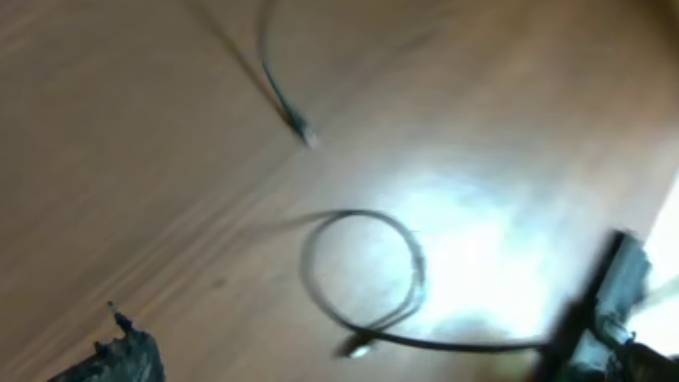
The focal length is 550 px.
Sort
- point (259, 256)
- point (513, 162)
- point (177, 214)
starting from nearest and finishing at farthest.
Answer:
point (177, 214) < point (259, 256) < point (513, 162)

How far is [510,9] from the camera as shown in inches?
21.35

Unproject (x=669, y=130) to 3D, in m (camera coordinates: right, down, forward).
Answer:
(0.441, -0.080, 0.681)

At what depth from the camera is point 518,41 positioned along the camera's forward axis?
1.786 ft

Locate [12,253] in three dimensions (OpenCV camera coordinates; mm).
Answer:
(-181, 34, 326)

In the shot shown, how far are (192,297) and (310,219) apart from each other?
0.099m

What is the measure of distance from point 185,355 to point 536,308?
13.28 inches

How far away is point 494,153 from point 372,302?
0.192 m

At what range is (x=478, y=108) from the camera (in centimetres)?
51.0

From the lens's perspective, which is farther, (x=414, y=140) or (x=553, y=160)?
(x=553, y=160)

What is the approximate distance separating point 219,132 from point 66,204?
0.339 feet

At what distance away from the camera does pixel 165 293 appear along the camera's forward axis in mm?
363

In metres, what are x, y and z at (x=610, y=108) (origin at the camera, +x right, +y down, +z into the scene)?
(0.324, -0.098, 0.617)

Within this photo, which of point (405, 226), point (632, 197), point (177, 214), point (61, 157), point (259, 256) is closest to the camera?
point (61, 157)

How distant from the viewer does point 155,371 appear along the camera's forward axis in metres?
0.099

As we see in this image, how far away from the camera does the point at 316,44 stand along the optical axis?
42.9cm

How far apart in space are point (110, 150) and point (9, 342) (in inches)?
4.71

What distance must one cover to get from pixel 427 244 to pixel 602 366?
226 mm

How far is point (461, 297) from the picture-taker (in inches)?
18.98

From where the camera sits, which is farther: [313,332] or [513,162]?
[513,162]

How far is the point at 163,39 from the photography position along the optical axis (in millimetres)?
374

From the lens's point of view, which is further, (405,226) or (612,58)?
(612,58)

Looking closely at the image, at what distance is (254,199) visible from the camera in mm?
396
